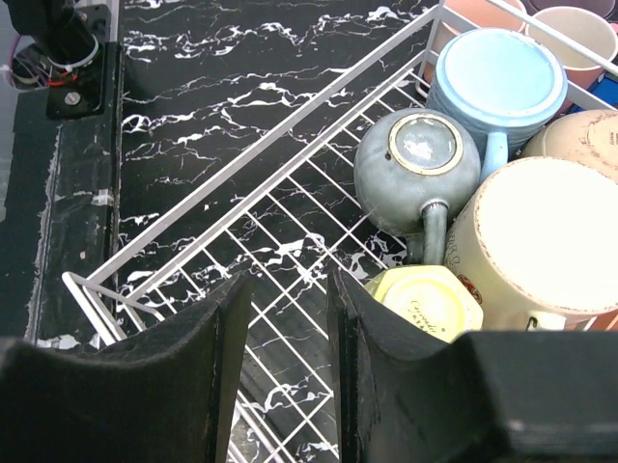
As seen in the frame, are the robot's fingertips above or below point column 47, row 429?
Above
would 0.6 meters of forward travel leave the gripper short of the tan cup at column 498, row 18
No
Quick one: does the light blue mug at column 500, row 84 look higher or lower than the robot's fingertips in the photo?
Higher
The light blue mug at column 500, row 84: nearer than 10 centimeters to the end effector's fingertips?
No
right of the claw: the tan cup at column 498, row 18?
Yes
